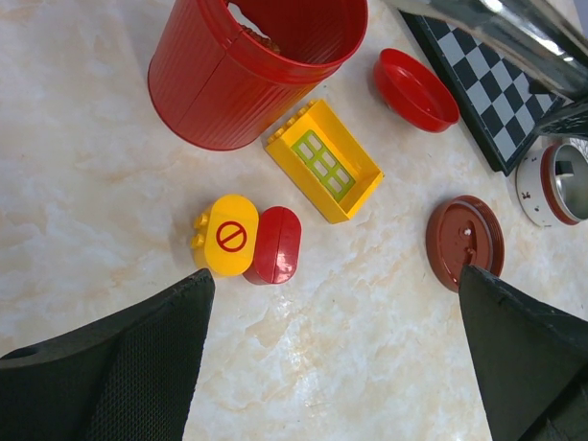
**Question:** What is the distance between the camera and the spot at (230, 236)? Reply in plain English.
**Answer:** Depth: 12.6 inches.

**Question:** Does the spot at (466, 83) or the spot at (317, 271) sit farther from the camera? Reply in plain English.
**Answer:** I think the spot at (466, 83).

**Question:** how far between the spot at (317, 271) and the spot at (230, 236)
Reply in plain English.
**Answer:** Best guess: 4.0 inches.

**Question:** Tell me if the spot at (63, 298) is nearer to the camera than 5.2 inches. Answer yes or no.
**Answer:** No

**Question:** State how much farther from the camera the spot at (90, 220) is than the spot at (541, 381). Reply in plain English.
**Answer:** It's 8.8 inches deeper.

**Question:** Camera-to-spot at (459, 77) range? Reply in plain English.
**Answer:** About 19.7 inches from the camera.

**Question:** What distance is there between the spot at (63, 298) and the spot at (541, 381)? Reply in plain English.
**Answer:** 11.6 inches

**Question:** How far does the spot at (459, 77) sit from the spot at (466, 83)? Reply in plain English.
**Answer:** My estimate is 0.5 inches.

